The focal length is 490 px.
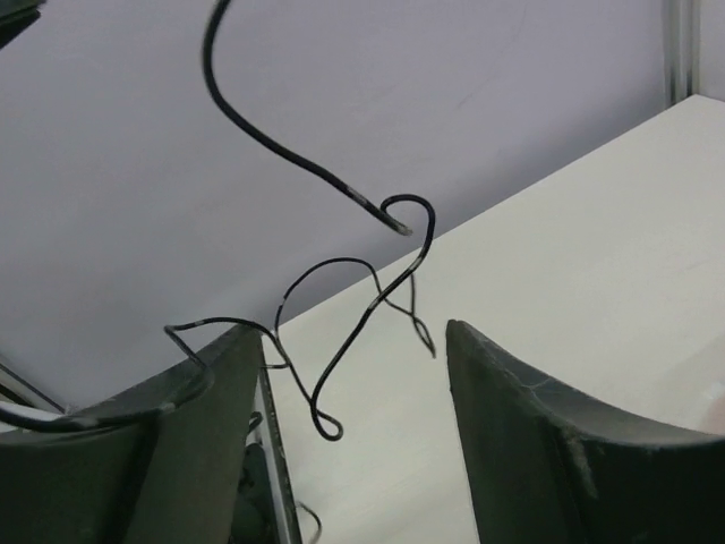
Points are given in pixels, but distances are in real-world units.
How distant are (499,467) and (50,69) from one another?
0.57 metres

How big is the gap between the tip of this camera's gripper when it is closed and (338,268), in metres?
0.57

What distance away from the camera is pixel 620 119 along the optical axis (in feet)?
2.40

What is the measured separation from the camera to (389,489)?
450 mm

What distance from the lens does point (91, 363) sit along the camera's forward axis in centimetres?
67.5

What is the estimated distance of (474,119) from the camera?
66.0 cm

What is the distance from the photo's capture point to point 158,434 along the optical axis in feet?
0.23

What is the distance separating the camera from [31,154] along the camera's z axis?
51.9 centimetres

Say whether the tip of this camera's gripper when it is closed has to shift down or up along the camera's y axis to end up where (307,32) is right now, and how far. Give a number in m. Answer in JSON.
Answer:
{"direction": "up", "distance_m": 0.284}

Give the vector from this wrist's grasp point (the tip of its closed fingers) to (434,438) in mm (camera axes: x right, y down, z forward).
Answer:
(73, 142, 320)

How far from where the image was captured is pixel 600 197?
2.023ft

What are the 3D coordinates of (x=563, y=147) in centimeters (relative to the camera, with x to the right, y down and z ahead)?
(29.9, -18.4, 72.9)

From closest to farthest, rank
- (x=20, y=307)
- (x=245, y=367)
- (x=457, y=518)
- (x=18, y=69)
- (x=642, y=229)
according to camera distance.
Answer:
(x=245, y=367), (x=457, y=518), (x=18, y=69), (x=642, y=229), (x=20, y=307)

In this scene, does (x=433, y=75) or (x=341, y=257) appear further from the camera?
(x=341, y=257)

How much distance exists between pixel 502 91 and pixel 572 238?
8.69 inches

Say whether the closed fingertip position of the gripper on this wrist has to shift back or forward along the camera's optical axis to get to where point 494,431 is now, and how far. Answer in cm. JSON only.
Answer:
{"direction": "back", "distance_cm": 5.5}

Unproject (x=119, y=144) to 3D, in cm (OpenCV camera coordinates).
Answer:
(-27.2, -14.3, 54.3)

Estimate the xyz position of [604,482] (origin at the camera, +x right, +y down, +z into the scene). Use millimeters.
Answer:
(26, 23, 53)

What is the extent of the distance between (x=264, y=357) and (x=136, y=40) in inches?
15.59

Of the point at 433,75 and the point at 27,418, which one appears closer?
the point at 27,418

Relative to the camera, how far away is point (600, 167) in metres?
0.66

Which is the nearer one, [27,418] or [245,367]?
[245,367]

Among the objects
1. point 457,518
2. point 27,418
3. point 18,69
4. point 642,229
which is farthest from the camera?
point 642,229

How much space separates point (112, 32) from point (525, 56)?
1.596 ft

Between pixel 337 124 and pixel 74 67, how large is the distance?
0.29 m

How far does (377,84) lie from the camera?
59.6 centimetres

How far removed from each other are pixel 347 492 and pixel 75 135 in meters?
0.47
